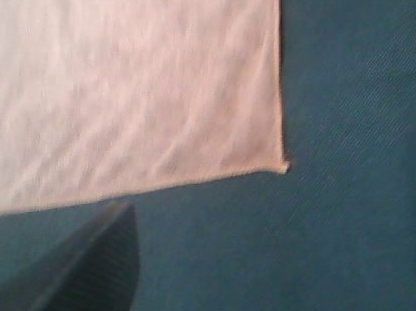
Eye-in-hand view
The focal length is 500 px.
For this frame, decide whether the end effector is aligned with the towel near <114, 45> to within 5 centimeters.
no
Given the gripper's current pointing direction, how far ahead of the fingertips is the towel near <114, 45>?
about 12 inches
